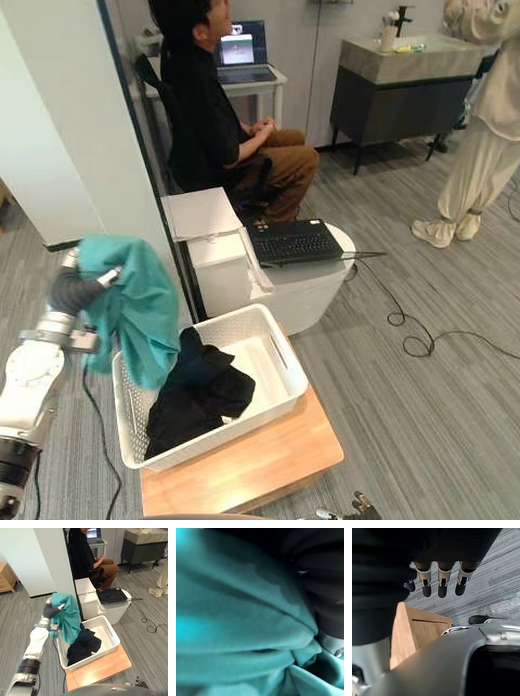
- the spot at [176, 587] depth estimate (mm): 76
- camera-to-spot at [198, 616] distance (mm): 93
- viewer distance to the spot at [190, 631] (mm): 73
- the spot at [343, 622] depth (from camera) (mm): 74
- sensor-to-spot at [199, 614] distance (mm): 94
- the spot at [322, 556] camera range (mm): 58
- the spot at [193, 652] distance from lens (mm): 74
